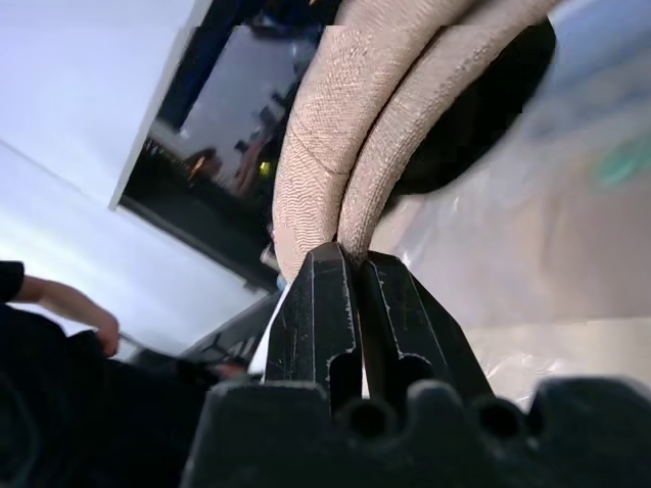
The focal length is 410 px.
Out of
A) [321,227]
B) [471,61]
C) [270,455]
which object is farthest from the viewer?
[321,227]

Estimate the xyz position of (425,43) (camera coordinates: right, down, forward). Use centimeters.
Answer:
(2.0, -4.1, 8.1)

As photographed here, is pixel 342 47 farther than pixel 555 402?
Yes

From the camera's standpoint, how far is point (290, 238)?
0.394 feet

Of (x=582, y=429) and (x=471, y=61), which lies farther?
(x=471, y=61)

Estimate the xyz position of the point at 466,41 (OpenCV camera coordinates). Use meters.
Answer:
(0.027, -0.039, 0.078)

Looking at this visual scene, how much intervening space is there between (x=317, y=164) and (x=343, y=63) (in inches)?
0.96

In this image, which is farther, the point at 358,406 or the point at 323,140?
the point at 323,140

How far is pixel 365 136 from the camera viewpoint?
3.68 inches

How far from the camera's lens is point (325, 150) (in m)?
0.099

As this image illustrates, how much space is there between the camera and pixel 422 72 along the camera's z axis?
0.083 m

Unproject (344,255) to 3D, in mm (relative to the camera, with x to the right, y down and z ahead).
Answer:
(5, 3, 95)

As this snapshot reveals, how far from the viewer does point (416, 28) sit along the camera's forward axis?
0.078m

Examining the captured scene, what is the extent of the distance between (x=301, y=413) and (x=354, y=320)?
18mm

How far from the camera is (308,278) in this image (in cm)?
7.8

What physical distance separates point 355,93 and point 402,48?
1.4cm

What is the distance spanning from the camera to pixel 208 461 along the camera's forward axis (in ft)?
0.161

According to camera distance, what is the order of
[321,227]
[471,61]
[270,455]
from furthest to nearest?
[321,227]
[471,61]
[270,455]

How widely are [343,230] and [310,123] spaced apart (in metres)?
0.029

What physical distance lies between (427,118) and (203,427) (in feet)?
0.231

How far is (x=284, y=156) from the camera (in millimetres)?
113

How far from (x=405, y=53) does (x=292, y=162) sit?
4.1cm

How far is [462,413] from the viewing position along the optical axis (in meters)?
0.057
